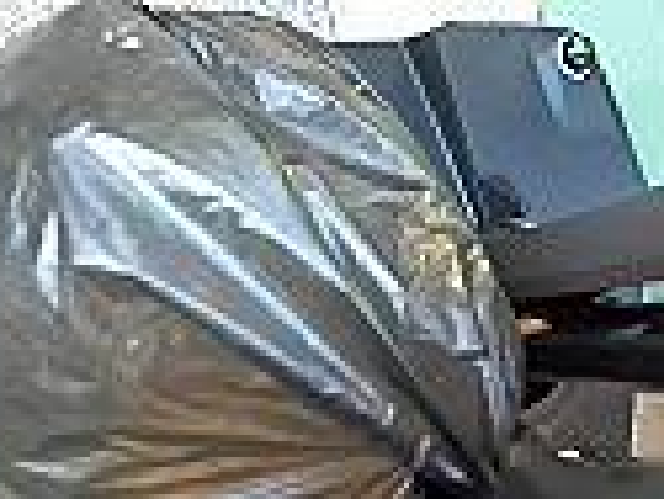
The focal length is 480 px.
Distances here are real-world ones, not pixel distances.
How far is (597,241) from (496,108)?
0.391 metres

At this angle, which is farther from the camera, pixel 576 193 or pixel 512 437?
pixel 576 193

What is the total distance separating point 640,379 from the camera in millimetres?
180

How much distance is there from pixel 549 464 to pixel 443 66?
0.483 meters

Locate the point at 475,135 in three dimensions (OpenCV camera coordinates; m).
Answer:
(0.159, -0.127, 0.525)

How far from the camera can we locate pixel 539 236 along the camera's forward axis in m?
0.213

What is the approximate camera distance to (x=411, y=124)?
0.540 m

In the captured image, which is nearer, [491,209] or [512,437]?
[512,437]

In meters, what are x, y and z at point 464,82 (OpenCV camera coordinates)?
(0.150, -0.189, 0.535)

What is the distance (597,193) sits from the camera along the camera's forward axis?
55.2 cm

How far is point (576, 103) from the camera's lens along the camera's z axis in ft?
1.874

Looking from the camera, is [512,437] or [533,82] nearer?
[512,437]

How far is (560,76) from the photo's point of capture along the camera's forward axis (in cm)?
57.2

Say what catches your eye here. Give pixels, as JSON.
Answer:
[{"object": "bag", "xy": [225, 284]}]

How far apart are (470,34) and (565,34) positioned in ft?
0.458

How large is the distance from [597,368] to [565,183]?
1.317ft

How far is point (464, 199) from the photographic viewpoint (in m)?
0.522

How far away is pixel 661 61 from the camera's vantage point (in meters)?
0.741
